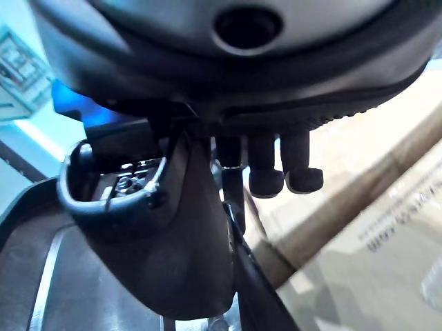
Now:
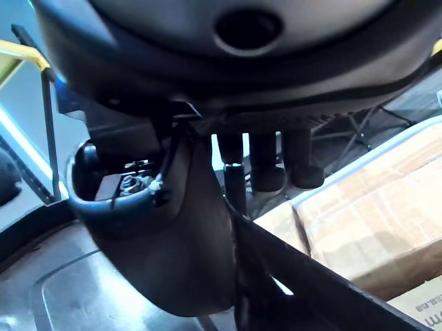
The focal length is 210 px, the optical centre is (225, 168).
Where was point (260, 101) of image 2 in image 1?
on the gripper
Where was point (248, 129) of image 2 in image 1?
on the gripper
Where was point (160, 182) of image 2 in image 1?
moved
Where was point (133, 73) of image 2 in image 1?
on the gripper
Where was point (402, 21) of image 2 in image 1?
on the gripper
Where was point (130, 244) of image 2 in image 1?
on the gripper
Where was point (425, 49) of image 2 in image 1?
on the gripper
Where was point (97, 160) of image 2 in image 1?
on the gripper
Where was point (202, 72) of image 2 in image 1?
on the gripper
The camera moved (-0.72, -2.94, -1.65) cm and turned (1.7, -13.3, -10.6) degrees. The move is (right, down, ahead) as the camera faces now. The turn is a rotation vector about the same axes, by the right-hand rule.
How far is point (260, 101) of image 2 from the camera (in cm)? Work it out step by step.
In image 1: it moves with the camera, so can't triangulate
Depth by eye ≈ 5.6 cm
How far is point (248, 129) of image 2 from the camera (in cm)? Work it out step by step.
In image 1: it moves with the camera, so can't triangulate
Depth by eye ≈ 8.1 cm
